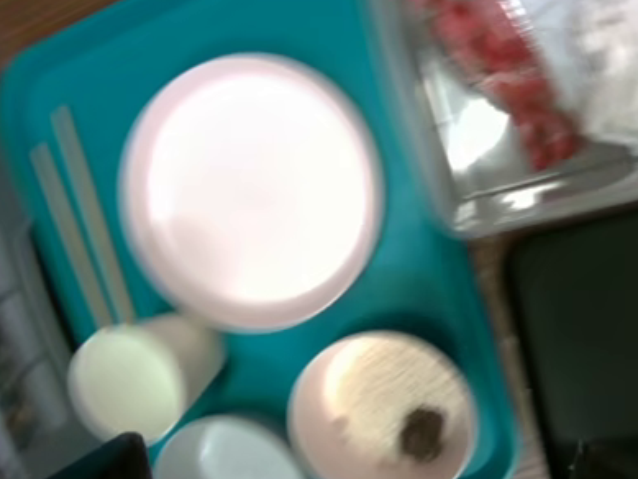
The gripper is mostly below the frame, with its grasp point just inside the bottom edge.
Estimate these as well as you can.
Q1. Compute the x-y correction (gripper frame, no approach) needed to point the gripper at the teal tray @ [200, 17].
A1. Left 4.4 inches and up 3.1 inches

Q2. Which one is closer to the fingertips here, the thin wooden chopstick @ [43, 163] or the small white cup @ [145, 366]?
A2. The small white cup

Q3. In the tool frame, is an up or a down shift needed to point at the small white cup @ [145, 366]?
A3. Down

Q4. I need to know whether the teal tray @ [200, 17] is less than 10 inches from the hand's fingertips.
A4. No

